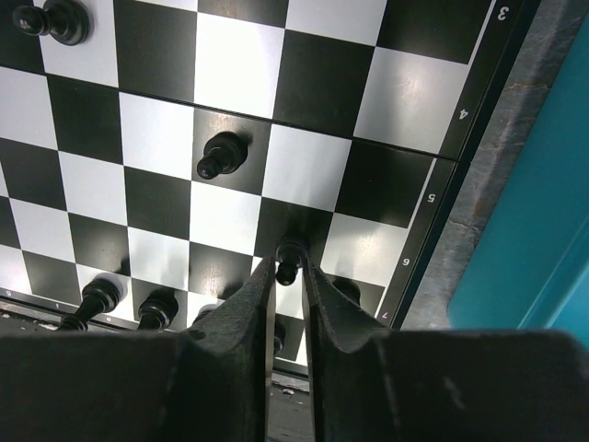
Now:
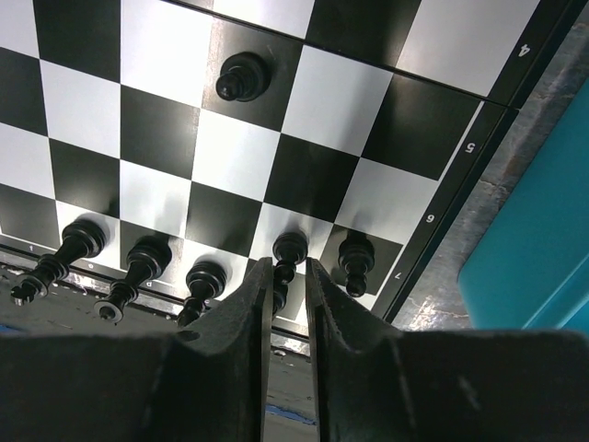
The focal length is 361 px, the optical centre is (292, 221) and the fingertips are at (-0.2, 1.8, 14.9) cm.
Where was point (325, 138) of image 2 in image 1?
[300, 198]
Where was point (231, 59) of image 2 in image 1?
[211, 140]
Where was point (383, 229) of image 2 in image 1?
[364, 274]
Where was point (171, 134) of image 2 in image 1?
[169, 204]
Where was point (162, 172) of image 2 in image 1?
[164, 235]
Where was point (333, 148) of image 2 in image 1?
[309, 206]
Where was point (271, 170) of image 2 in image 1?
[257, 228]
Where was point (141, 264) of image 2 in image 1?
[150, 317]
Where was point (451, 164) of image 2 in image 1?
[416, 213]
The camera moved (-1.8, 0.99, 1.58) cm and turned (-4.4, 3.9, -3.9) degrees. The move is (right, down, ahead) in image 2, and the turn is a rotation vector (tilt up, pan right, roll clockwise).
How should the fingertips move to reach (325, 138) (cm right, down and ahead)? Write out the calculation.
Same point in image 1: (300, 198)
Lens distortion: small
Without the rotation = (300, 198) rotated by (4.4, -3.9, 3.9) degrees = (278, 170)
Parallax in x = 278 - 325 = -47 px
Pixels from centre = 278 - 292 = -14 px
Depth = (focal length * move right - pixels from centre * move ahead) / parallax = (361 * (-1.8) - (-14) * 1.58) / (-47) = (-649.8 - (-22.12)) / (-47) = -627.68 / (-47) = 13.4 cm
Right of the camera = (x - centre x) * depth / focal length = (325 - 292) * 13.4 / 361 = 1.2 cm
Down from the camera = (y - centre y) * depth / focal length = (138 - 221) * 13.4 / 361 = -3.1 cm
Offset = (right, down, depth) - fingertips = (1.2, -3.1, 13.4) - (-0.2, 1.8, 14.9) = (1.4, -4.9, -1.5) cm
Would the fingertips close on that exact spot? no
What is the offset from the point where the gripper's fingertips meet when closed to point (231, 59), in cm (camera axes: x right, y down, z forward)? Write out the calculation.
Same point in image 1: (211, 140)
Lens distortion: small
Without the rotation = (211, 140) rotated by (4.4, -3.9, 3.9) degrees = (190, 102)
Parallax in y = 102 - 59 = 43 px
Pixels from centre = 102 - 221 = -119 px
Depth = (focal length * move down - pixels from centre * move ahead) / parallax = (361 * 0.99 - (-119) * 1.58) / 43 = (357.39 - (-188.02)) / 43 = 545.41 / 43 = 12.7 cm
Right of the camera = (x - centre x) * depth / focal length = (231 - 292) * 12.7 / 361 = -2.1 cm
Down from the camera = (y - centre y) * depth / focal length = (59 - 221) * 12.7 / 361 = -5.7 cm
Offset = (right, down, depth) - fingertips = (-2.1, -5.7, 12.7) - (-0.2, 1.8, 14.9) = (-1.9, -7.5, -2.2) cm
Would the fingertips close on that exact spot? no
